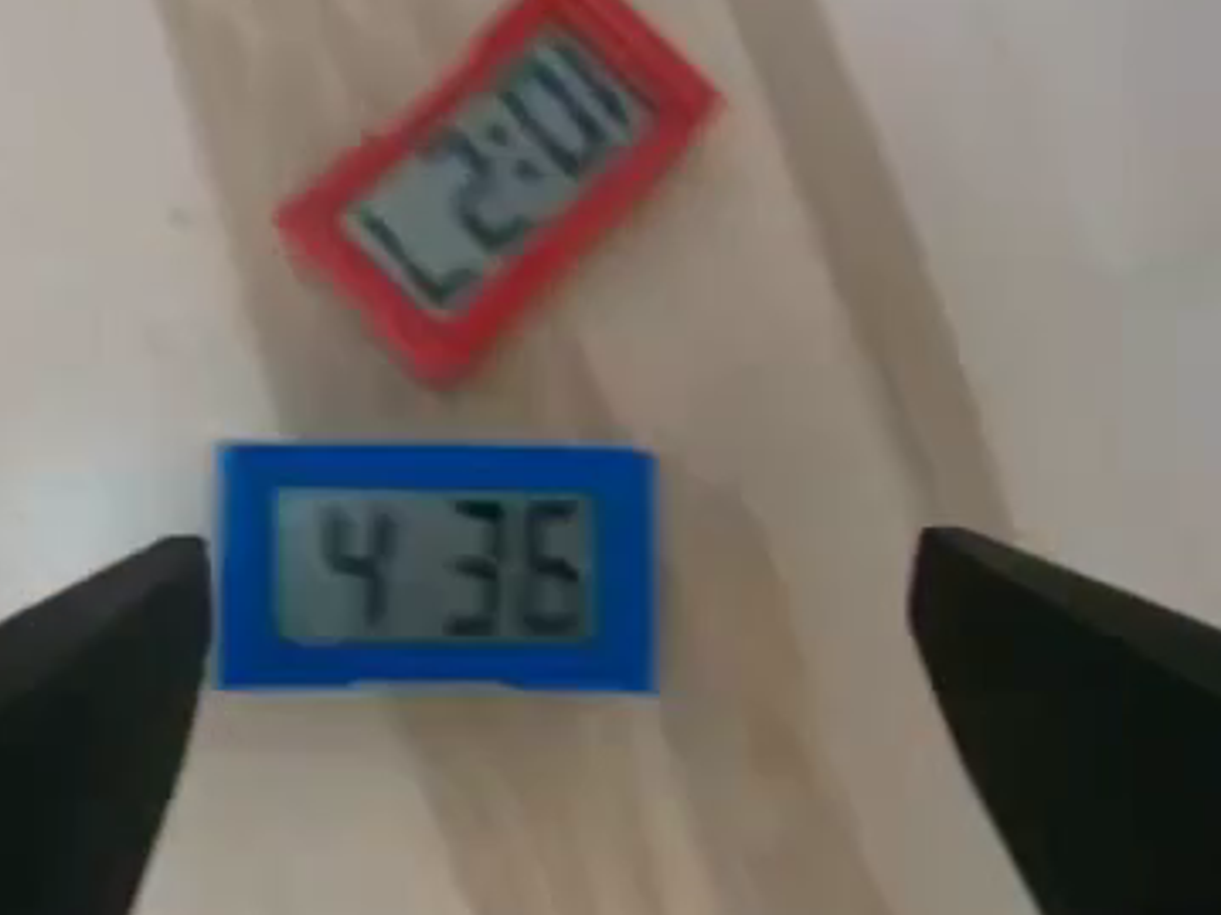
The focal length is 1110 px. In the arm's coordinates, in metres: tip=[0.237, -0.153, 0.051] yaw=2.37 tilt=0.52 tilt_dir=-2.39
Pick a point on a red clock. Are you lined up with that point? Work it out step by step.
Red clock: pixel (450, 219)
Where the gripper would land: (540, 583)
Offset right in the image ≈ -0.013 m
Offset up in the image ≈ 0.055 m
Image right, in the arm's axes = (cos(yaw), sin(yaw)) = (cos(2.37), sin(2.37)) = (-0.717, 0.697)
Image up, in the arm's axes = (-sin(yaw), cos(yaw)) = (-0.697, -0.717)
Move = offset right × image right + offset up × image up = -0.013 × (-0.717, 0.697) + 0.055 × (-0.697, -0.717) = (-0.029, -0.048) m
New position = tip + move = (0.237, -0.153) + (-0.029, -0.048) = (0.208, -0.201) m
Length of the move = √((-0.029)² + (-0.048)²) = 0.056 m
Lined up (within 0.02 m)? 0.056 ≥ 0.02, so no
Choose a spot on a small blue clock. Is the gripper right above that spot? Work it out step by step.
Small blue clock: pixel (426, 562)
Where the gripper would land: (540, 583)
Offset right in the image ≈ -0.016 m
Offset up in the image ≈ 0.003 m
Image right, in the arm's axes = (cos(yaw), sin(yaw)) = (cos(2.37), sin(2.37)) = (-0.717, 0.697)
Image up, in the arm's axes = (-sin(yaw), cos(yaw)) = (-0.697, -0.717)
Move = offset right × image right + offset up × image up = -0.016 × (-0.717, 0.697) + 0.003 × (-0.697, -0.717) = (0.009, -0.013) m
New position = tip + move = (0.237, -0.153) + (0.009, -0.013) = (0.246, -0.166) m
Length of the move = √(0.009² + (-0.013)²) = 0.016 m
Lined up (within 0.02 m)? 0.016 < 0.02, so yes
